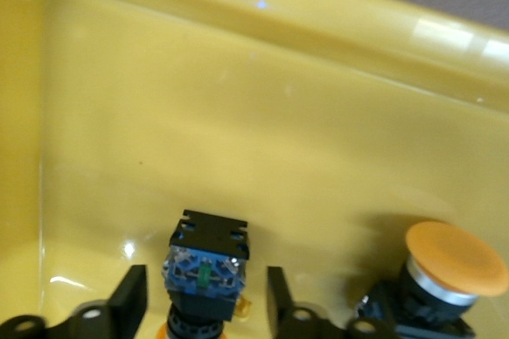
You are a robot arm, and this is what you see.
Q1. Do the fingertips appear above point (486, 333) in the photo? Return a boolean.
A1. true

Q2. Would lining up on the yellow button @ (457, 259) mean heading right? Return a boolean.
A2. true

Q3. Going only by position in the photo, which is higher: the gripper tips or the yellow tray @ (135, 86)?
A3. the yellow tray @ (135, 86)

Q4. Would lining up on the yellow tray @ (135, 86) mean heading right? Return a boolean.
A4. false

